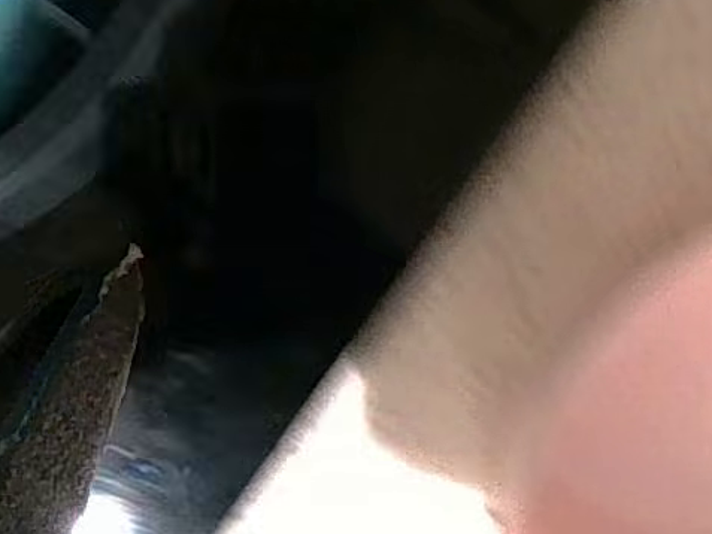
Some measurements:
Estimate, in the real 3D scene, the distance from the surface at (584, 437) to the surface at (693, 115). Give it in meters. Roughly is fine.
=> Approx. 0.07 meters.
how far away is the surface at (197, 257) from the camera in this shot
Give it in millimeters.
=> Approx. 187 millimeters.
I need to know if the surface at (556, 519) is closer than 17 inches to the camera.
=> Yes.
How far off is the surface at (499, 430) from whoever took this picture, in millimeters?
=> Approx. 202 millimeters.
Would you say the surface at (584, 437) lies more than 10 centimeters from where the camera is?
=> Yes.
